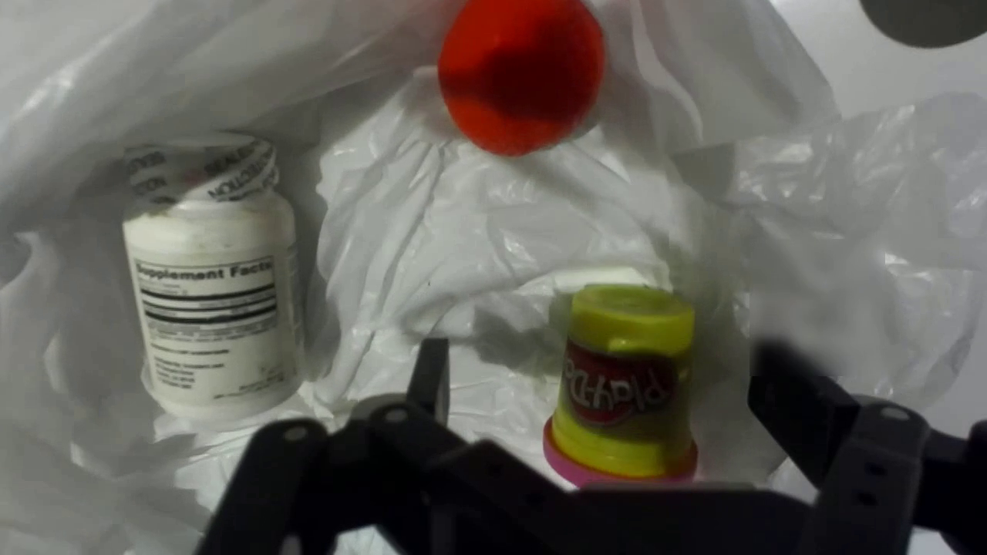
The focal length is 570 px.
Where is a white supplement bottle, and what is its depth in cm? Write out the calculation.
Position in the image: (210, 218)
Opposite edges: (196, 138), (235, 418)
Size in the image = √((235 - 196)² + (418 - 138)²) = 283 px
Physical size ≈ 8.2 cm
Distance = focal length × physical size / size in the image = 570 × 8.2 / 283 = 16.5 cm
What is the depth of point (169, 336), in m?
0.161
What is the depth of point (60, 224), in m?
0.175
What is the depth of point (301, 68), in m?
0.144
